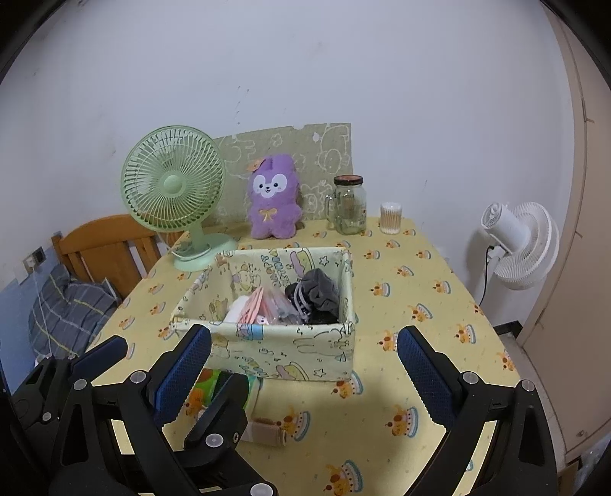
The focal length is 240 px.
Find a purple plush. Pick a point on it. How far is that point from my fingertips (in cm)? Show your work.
Where the fingertips would meet: at (305, 326), depth ~ 12.9 cm
Purple plush: at (272, 198), depth ~ 55.9 cm
Ahead = object depth - fingertip depth = 55.9 - 12.9 = 43.0 cm
Right of the fingertips ~ -7.8 cm
Down from the fingertips ~ -18.9 cm
Straight-line distance = sqrt(ahead**2 + right**2 + down**2) = sqrt(43.0**2 + (-7.8)**2 + (-18.9)**2) = 47.6 cm
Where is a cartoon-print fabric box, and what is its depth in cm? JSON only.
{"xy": [306, 355], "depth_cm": 22.2}
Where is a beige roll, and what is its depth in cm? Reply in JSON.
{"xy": [267, 433], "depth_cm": 17.9}
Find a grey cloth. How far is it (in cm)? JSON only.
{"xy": [319, 292], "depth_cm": 28.9}
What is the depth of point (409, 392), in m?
0.219
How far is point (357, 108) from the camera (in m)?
0.519
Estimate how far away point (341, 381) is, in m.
0.248
